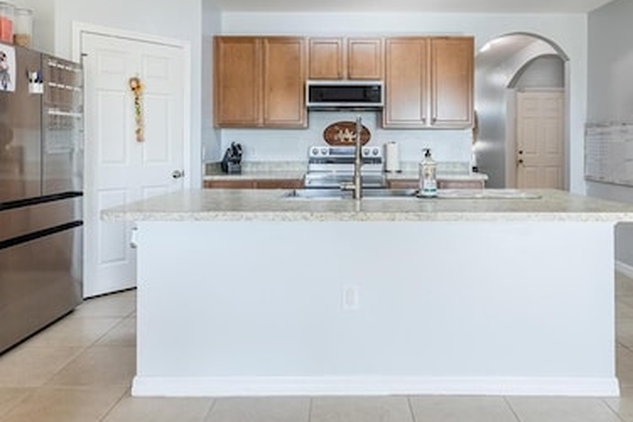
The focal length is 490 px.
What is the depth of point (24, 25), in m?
3.20
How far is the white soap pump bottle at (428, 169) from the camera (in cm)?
259.0
